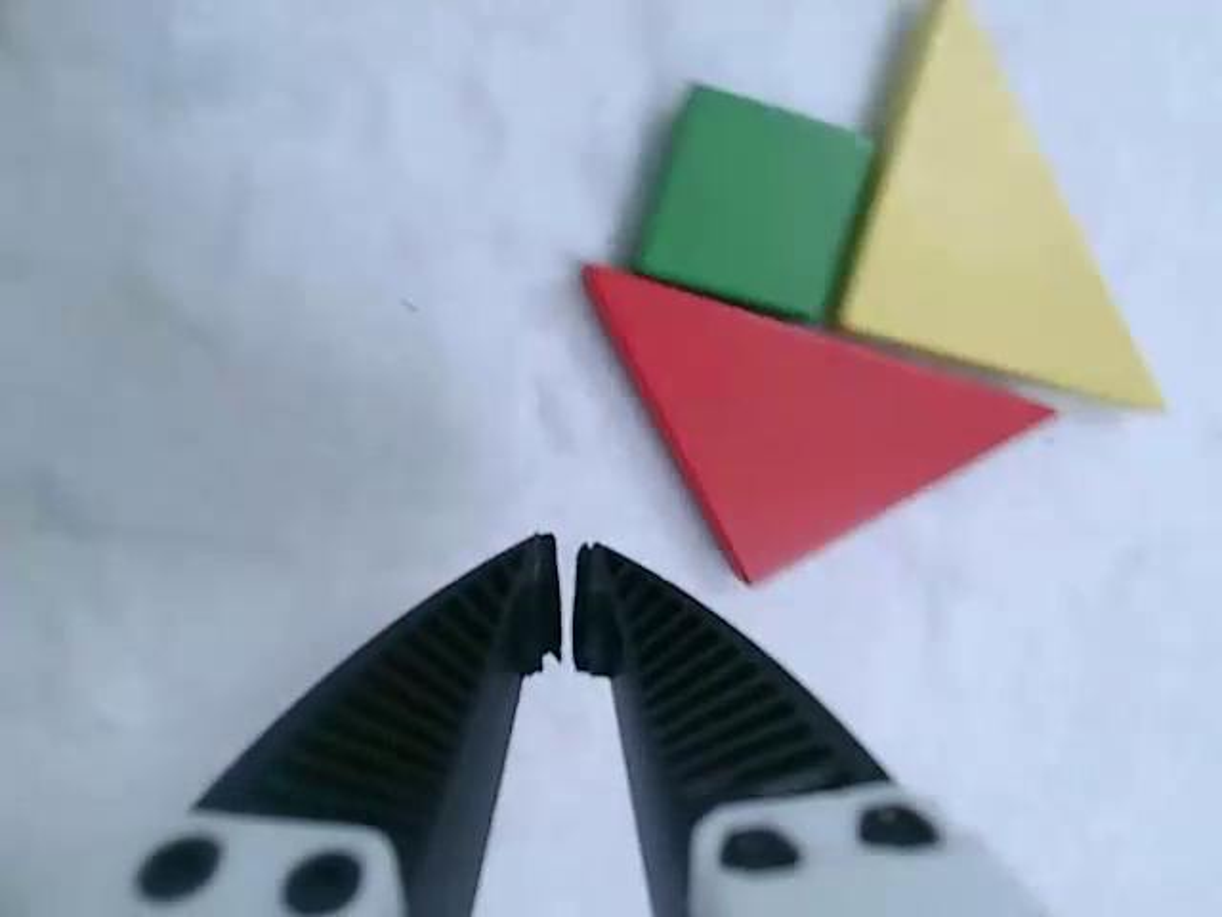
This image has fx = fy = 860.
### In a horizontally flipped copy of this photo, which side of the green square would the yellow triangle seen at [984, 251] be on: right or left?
Left

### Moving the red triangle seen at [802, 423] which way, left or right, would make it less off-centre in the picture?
Left

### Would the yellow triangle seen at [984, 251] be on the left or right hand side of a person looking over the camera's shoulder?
Right

